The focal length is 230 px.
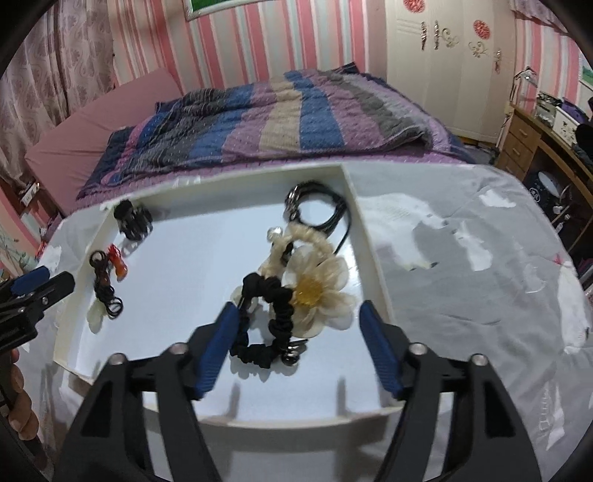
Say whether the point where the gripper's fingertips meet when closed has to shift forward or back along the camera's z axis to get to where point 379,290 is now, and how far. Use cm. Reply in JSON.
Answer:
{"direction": "forward", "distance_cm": 2.5}

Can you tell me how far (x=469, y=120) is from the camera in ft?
5.358

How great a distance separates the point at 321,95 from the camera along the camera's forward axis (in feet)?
3.928

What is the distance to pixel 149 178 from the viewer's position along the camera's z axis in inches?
35.13

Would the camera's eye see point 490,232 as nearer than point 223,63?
Yes

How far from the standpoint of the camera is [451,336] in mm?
144

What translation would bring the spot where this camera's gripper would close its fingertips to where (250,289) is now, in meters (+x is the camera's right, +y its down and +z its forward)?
(-0.036, -0.002, 0.038)

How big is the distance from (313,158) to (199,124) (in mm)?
813

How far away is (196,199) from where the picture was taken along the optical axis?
0.260 meters

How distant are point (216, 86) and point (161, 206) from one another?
2.642m

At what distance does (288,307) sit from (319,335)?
0.037 meters

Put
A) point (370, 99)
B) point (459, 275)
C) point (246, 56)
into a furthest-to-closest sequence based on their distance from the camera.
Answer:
point (246, 56), point (370, 99), point (459, 275)

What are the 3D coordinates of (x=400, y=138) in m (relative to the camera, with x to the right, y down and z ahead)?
(0.395, -0.400, 0.737)

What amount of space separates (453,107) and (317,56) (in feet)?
4.974

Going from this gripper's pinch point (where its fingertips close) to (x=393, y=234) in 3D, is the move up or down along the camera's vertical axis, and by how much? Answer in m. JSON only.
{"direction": "up", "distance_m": 0.045}

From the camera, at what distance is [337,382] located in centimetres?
13.8

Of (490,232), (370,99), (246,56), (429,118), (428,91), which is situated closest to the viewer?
(490,232)

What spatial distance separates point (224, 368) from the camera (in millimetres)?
150

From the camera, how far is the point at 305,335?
6.43 inches

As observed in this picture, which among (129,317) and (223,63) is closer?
(129,317)

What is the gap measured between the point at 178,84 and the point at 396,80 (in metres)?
2.394

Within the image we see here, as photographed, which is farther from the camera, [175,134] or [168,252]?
[175,134]

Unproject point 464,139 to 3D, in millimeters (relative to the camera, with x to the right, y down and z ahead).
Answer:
(1871, -1161, 1823)

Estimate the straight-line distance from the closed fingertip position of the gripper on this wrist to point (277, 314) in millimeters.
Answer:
28

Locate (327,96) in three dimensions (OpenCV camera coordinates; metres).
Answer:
(0.190, -0.898, 1.172)

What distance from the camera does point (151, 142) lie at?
1.112 metres

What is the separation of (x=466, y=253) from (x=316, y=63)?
8.544 ft
